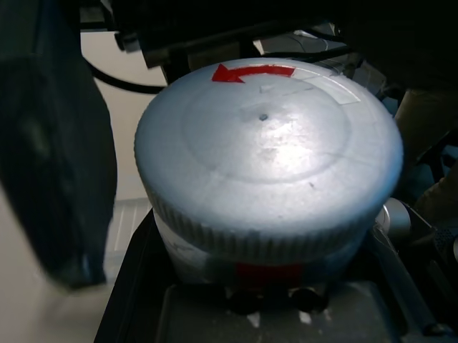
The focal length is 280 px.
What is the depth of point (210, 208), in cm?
5.3
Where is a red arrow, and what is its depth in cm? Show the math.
Position in the image: (223, 74)
Edges: (215, 73), (291, 74)
Size in pixels = √((291 - 215)² + (74 - 73)²) = 76 px
True size ≈ 2.1 cm
Depth = focal length · true size / size in pixels = 280 · 2.1 / 76 = 7.7 cm
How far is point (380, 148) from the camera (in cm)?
6.1
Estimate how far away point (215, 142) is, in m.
0.06
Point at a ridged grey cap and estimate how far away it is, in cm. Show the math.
Position in the image: (273, 169)
Edges: (137, 161), (401, 161)
Size in pixels = 401 - 137 = 264 px
True size ≈ 5.8 cm
Depth = focal length · true size / size in pixels = 280 · 5.8 / 264 = 6.2 cm
